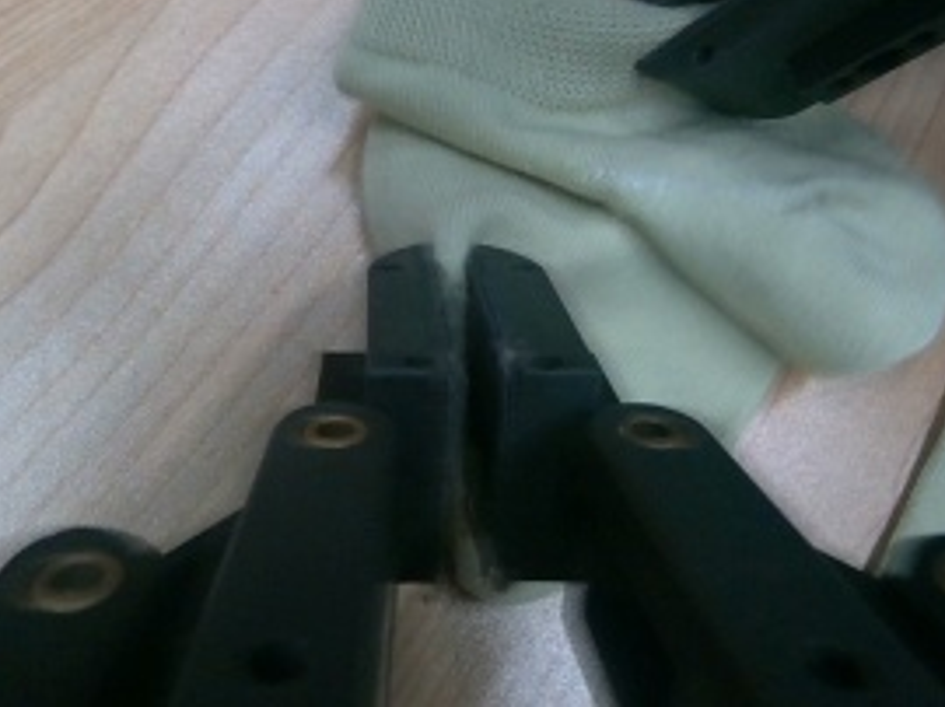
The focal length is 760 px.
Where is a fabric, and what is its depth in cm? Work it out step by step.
Location: (740, 243)
Edge pixels: (355, 27), (911, 352)
Apparent size = sqrt((911 - 355)**2 + (352 - 27)**2) = 644 px
True size ~ 8.4 cm
Depth = focal length * true size / apparent size = 760 * 8.4 / 644 = 9.9 cm
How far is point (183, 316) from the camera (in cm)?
11.2
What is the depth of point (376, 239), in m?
0.113
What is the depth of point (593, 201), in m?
0.099
